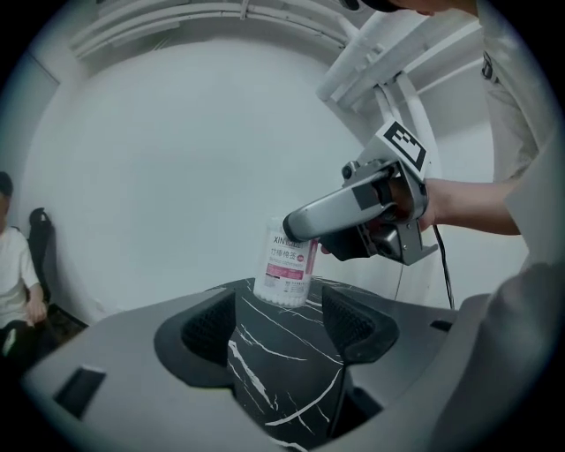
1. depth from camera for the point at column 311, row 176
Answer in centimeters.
About 81.0cm
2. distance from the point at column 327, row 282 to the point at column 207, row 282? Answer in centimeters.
About 66.8cm
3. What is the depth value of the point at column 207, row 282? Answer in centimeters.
About 64.5cm
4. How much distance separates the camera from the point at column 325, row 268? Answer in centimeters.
About 85.5cm
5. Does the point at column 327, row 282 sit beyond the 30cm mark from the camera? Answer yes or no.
Yes
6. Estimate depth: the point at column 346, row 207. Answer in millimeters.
About 96mm
